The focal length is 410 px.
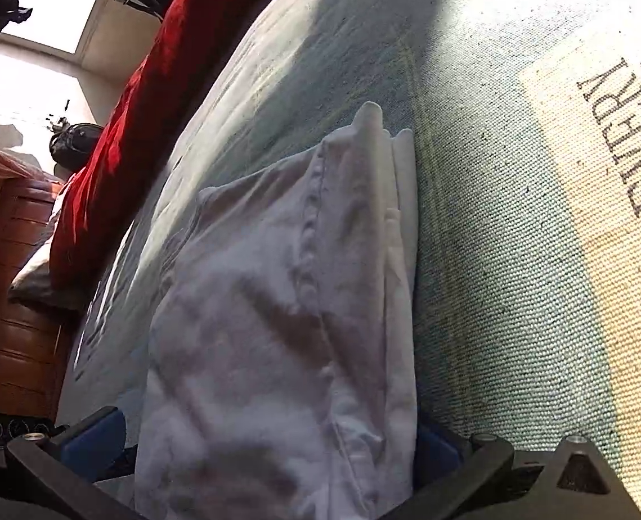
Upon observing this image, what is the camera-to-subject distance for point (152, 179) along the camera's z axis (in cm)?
81.3

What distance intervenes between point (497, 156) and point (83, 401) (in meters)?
0.859

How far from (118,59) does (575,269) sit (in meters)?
2.907

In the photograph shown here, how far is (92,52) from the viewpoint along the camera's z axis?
2247mm

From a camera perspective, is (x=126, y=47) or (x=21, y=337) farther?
(x=126, y=47)

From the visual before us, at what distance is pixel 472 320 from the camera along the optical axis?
131 mm

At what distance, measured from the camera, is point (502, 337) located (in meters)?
0.119

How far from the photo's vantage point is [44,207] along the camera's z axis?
1631 mm

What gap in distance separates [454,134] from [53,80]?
2.864 metres

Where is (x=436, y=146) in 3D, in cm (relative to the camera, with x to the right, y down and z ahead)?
(5.0, -4.9, 17.0)

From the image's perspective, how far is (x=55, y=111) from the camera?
2.047 meters

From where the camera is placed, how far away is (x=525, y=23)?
0.475 feet

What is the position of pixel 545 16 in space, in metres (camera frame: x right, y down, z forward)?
(0.097, -0.105, 0.137)

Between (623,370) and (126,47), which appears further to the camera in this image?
(126,47)

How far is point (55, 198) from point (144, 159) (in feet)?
3.853

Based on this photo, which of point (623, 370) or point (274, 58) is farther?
point (274, 58)

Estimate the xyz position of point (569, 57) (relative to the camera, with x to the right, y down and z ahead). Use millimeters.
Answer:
(94, -78, 124)

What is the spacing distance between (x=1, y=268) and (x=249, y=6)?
1481 mm

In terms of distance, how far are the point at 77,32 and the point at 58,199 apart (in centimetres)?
137.7

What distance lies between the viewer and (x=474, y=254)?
13.9 cm

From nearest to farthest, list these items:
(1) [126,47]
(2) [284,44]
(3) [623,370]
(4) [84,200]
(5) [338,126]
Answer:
1. (3) [623,370]
2. (5) [338,126]
3. (2) [284,44]
4. (4) [84,200]
5. (1) [126,47]

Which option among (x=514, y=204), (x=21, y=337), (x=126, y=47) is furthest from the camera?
(x=126, y=47)

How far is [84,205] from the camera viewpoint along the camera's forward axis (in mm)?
1066
